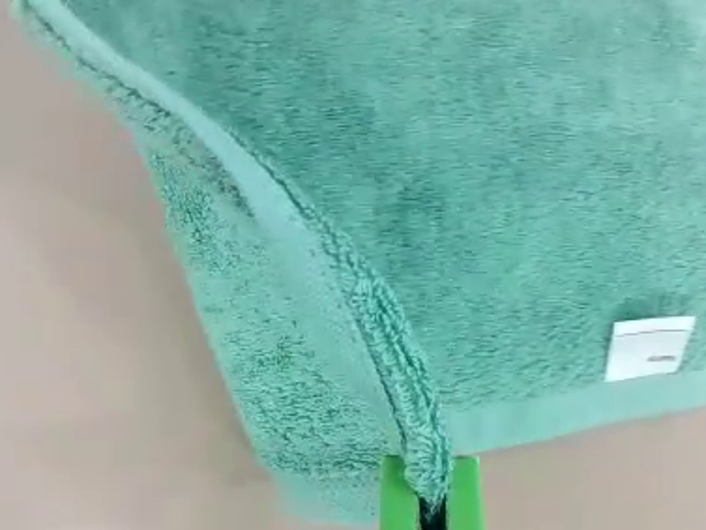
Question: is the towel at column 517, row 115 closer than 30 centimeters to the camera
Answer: yes

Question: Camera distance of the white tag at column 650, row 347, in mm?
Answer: 244 millimeters

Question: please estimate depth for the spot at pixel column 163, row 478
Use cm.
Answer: 24 centimeters

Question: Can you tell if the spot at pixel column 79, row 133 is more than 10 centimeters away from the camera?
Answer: yes

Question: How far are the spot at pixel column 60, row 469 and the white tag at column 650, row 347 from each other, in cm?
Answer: 23 centimeters

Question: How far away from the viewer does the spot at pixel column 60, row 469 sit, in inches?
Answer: 9 inches

